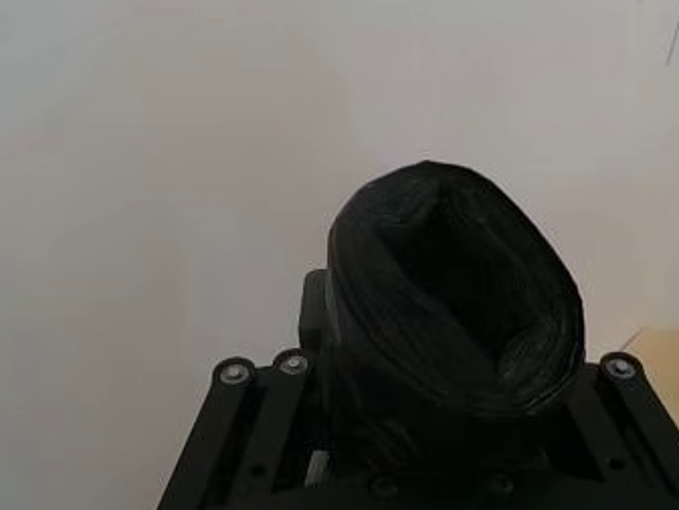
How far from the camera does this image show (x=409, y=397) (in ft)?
0.42

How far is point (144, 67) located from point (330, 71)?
0.07 metres

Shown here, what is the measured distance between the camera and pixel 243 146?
217mm

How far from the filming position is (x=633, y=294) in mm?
614

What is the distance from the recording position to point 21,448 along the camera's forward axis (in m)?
0.19

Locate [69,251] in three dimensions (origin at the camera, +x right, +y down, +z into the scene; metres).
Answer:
(-0.060, -0.001, 0.181)

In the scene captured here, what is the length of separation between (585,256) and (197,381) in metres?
0.33

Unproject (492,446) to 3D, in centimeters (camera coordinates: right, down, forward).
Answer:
(2.5, 3.1, 12.9)

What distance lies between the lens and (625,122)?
18.20 inches

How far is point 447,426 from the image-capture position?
0.13 m

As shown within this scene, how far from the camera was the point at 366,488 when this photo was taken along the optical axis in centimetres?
13.1

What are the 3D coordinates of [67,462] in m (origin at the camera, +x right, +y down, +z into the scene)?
(-0.065, 0.050, 0.199)

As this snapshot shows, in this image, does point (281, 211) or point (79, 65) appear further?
point (281, 211)

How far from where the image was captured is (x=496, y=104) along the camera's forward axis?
329 millimetres

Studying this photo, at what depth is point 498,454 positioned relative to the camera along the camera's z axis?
131mm

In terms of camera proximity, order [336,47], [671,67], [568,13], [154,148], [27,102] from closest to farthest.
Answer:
[27,102] < [154,148] < [336,47] < [568,13] < [671,67]

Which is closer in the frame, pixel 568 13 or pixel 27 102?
pixel 27 102

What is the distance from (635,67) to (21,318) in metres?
0.38

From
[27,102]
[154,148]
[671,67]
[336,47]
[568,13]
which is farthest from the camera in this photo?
[671,67]

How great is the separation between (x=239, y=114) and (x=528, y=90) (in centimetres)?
18.0

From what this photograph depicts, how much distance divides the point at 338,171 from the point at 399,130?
0.04 m

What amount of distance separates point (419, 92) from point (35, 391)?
161 millimetres

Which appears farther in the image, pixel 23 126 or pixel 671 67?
pixel 671 67
